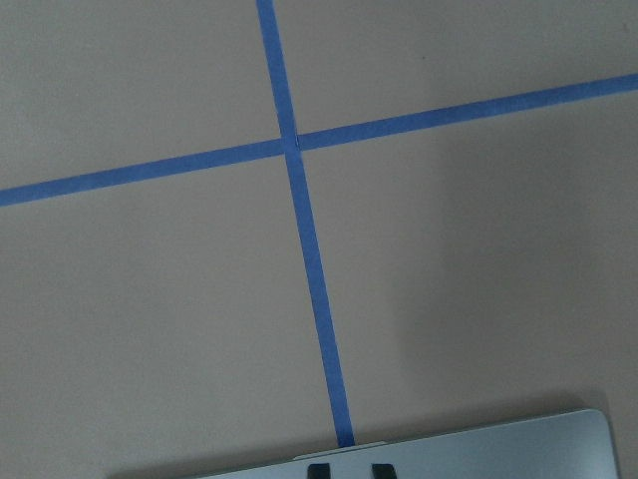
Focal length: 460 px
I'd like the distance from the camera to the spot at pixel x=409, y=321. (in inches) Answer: 10.8 inches
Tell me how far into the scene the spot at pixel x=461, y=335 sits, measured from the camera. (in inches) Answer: 10.8 inches
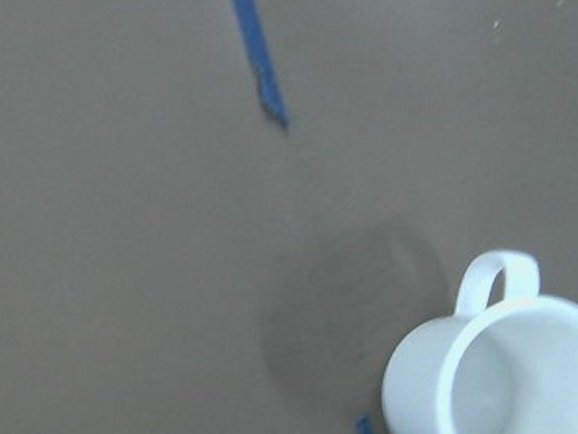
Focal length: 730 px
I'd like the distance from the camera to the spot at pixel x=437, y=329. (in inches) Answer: 12.0 inches
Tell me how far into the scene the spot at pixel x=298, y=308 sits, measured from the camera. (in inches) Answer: 12.8 inches
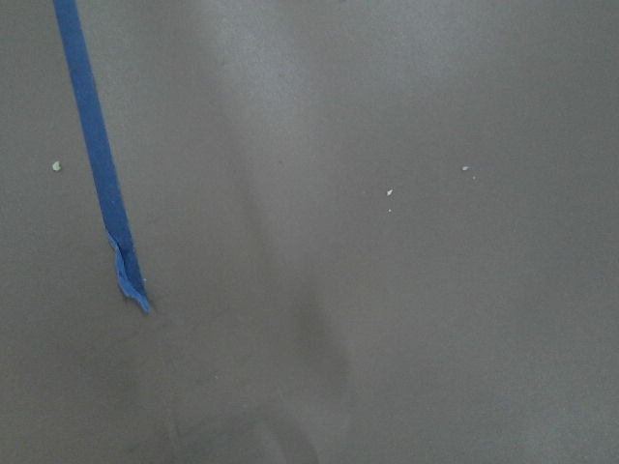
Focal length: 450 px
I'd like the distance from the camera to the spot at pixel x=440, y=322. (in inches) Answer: 7.8 inches
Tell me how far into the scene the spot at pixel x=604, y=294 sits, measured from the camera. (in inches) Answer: 8.0 inches
